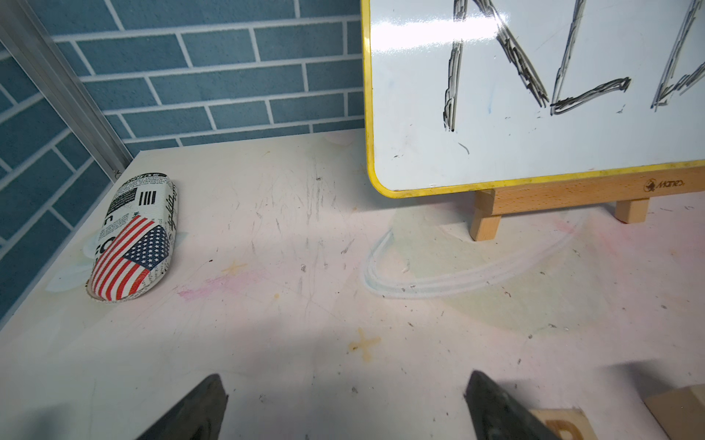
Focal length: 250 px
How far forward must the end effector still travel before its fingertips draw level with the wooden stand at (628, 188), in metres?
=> 0.131
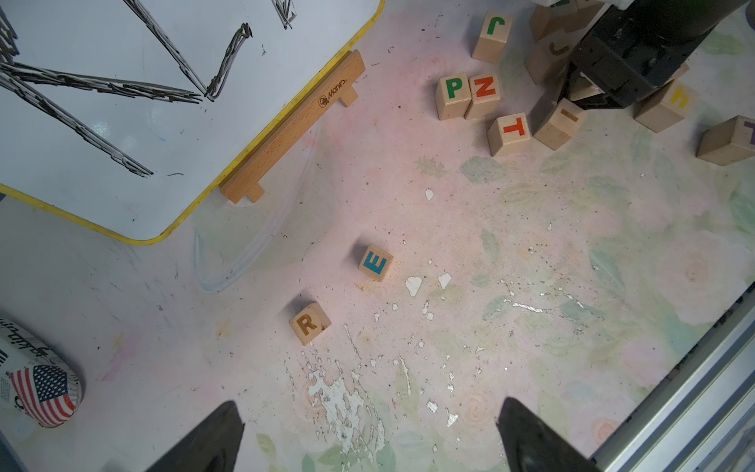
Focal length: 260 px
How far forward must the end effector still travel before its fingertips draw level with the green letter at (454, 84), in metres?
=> 0.262
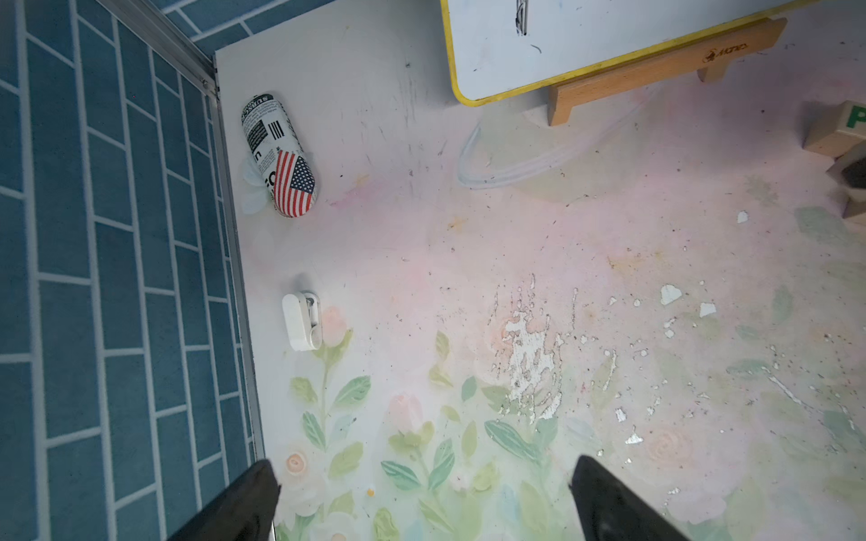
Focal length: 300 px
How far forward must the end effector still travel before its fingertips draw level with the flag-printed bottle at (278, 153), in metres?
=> 0.337
